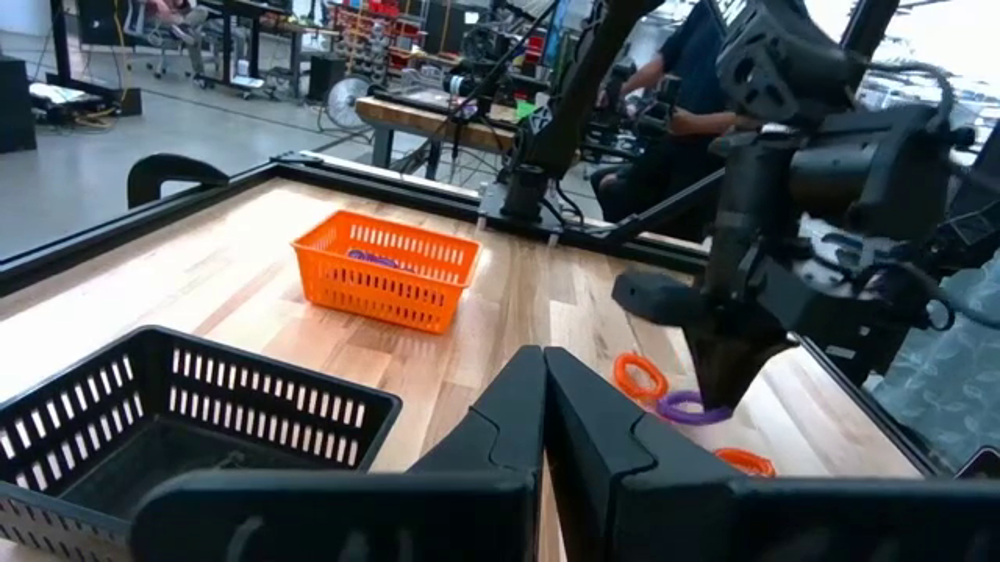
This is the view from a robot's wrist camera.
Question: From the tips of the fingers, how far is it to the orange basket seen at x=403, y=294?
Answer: roughly 33.4 centimetres

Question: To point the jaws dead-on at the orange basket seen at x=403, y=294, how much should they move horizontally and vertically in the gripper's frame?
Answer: left: 9.6 centimetres and down: 9.8 centimetres

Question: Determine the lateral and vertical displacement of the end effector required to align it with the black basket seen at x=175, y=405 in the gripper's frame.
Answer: left: 20.2 centimetres and down: 11.0 centimetres

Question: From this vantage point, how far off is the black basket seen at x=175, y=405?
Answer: roughly 29.3 centimetres

